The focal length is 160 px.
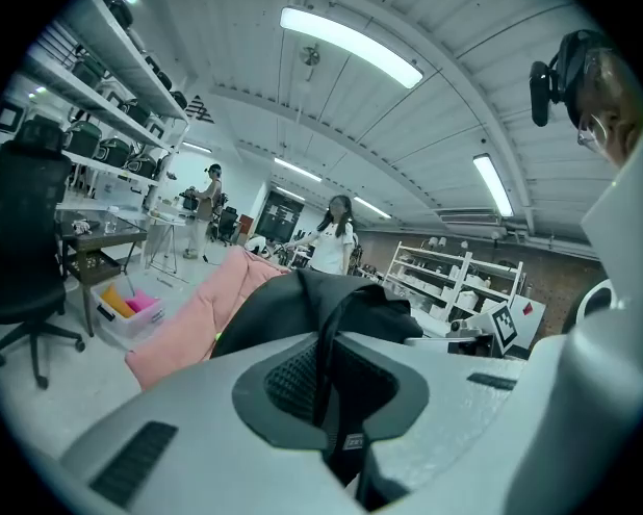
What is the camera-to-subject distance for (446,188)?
2.375 metres

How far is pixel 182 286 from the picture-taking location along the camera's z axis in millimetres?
1631

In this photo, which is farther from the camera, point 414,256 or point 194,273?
point 414,256

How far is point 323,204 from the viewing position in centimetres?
510.6

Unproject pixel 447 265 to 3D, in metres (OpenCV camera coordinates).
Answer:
(2.753, 0.188, 2.886)

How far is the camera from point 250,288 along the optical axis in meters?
0.772

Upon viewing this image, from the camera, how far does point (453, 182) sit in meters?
2.124

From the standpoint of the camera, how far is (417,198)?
2.875 metres

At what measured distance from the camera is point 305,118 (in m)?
2.086

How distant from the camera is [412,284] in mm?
3433

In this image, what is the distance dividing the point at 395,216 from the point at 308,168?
3.082 meters

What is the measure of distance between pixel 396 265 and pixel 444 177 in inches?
106.49

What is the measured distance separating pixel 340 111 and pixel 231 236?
14.564 feet

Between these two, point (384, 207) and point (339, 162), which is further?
point (384, 207)

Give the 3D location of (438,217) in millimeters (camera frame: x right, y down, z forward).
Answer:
(2737, -922, 3121)

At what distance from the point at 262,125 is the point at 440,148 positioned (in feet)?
11.099

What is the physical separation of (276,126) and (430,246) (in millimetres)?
4425

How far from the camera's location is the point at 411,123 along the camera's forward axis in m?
1.496

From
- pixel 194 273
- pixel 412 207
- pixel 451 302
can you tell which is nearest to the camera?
pixel 194 273

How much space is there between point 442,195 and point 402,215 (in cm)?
182.6

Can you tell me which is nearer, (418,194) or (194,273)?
(194,273)

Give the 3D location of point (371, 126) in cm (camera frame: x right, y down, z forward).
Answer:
(75.1, -195.5, 187.3)

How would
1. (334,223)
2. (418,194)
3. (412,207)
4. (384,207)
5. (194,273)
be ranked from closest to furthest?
(334,223)
(194,273)
(418,194)
(412,207)
(384,207)
